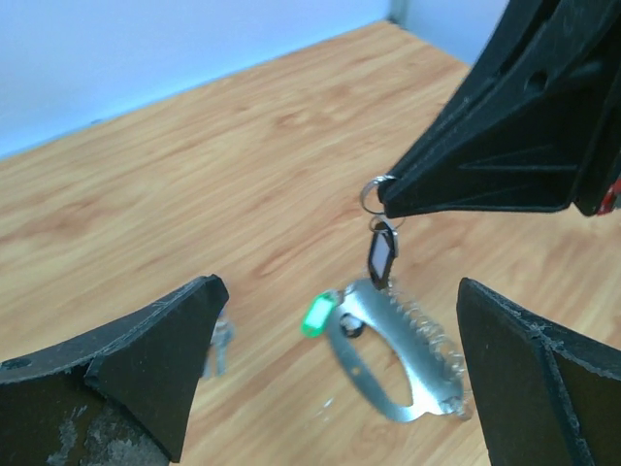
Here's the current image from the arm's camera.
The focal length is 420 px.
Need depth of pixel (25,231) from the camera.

Roughly 47.8 cm from the viewpoint.

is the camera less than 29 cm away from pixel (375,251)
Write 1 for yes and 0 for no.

1

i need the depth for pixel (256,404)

Approximately 36.0 cm.

